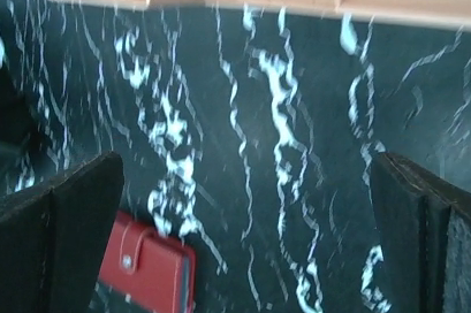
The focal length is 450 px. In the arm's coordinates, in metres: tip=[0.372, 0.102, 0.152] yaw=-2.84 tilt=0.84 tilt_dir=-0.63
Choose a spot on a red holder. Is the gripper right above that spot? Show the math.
Red holder: at (147, 266)
Going straight down, the gripper lands at: (380, 89)
Offset right in the image ≈ -0.180 m
Offset up in the image ≈ -0.168 m
Image right, in the arm's axes = (cos(yaw), sin(yaw)) = (cos(-2.84), sin(-2.84)) = (-0.955, -0.297)
Image up, in the arm's axes = (-sin(yaw), cos(yaw)) = (0.297, -0.955)
Move = offset right × image right + offset up × image up = -0.180 × (-0.955, -0.297) + (-0.168) × (0.297, -0.955) = (0.122, 0.214) m
Target = tip + move = (0.372, 0.102) + (0.122, 0.214) = (0.494, 0.316) m
Distance to move = √(0.122² + 0.214²) = 0.246 m
Lined up (within 0.02 m)? 0.246 ≥ 0.02, so no
